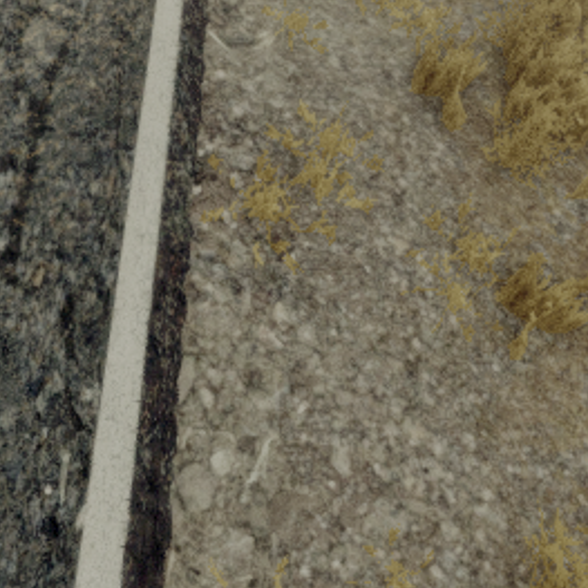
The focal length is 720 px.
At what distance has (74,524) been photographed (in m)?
2.90

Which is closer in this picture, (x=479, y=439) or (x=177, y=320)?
(x=177, y=320)

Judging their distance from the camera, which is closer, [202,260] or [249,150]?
[202,260]

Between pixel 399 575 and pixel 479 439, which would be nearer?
pixel 399 575

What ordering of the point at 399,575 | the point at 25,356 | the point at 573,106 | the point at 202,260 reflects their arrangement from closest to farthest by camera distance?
the point at 25,356 < the point at 399,575 < the point at 202,260 < the point at 573,106

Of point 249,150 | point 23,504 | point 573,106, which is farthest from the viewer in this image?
point 573,106

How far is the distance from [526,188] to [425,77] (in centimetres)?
93

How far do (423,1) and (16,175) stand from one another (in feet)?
11.0

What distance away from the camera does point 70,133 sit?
11.7 ft

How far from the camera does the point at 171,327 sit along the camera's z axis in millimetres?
3409

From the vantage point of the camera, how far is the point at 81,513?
293 cm

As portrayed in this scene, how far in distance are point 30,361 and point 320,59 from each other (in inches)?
106

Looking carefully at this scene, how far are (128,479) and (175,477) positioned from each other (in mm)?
235

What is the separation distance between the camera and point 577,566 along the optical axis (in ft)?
9.66

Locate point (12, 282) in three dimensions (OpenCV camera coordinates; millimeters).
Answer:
(-1258, -58, 3149)

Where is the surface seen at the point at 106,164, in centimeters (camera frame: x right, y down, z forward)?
(-97, -67, 356)

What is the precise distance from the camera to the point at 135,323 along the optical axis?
329 cm

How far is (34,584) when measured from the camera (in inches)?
110

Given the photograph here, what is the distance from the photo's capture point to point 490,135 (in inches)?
185

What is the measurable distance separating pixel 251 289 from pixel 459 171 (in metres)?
1.64

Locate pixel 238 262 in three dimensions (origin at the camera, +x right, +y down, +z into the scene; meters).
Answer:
(-0.30, -0.18, 3.73)

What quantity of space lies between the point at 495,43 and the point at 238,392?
3.20 metres

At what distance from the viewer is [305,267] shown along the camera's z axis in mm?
3862
